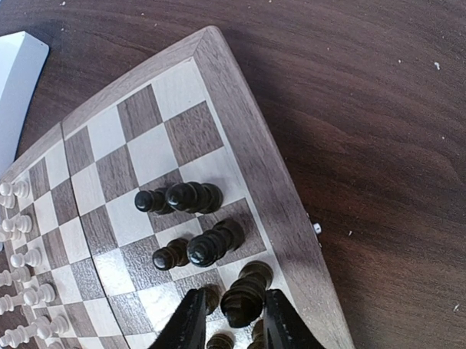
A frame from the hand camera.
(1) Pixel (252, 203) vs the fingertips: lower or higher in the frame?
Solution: In the frame, pixel (252, 203) appears higher than the fingertips.
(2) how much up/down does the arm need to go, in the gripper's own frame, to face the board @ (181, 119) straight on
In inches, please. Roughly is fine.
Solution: The board @ (181, 119) is 2 in up.
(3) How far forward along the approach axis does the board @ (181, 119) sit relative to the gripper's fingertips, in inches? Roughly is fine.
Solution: Roughly 3 in ahead of the tips.
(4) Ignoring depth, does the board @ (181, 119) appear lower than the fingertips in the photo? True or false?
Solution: False.
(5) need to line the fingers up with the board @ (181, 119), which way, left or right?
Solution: For the board @ (181, 119), it's left.
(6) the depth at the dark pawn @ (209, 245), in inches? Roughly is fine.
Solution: The dark pawn @ (209, 245) sits about 4 in away.
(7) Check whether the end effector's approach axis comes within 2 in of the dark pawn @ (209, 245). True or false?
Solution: True.
